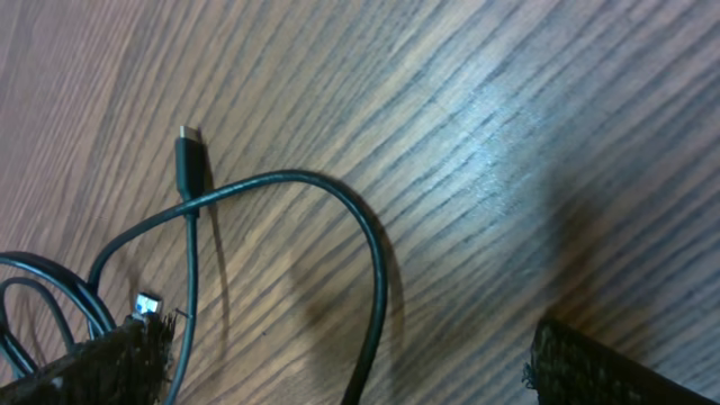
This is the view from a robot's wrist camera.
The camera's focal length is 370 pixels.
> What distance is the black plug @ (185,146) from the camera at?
Its depth is about 15.9 cm.
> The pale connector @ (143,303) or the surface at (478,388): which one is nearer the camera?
The surface at (478,388), it seems.
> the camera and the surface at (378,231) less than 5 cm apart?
no
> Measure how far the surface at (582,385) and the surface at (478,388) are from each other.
4.8 cm or so.
